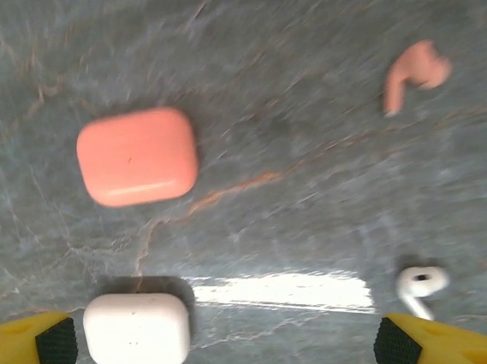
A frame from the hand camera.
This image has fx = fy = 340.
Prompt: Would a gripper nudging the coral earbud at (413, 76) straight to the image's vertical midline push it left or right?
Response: left

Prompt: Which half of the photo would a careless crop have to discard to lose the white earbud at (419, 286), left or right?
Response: right

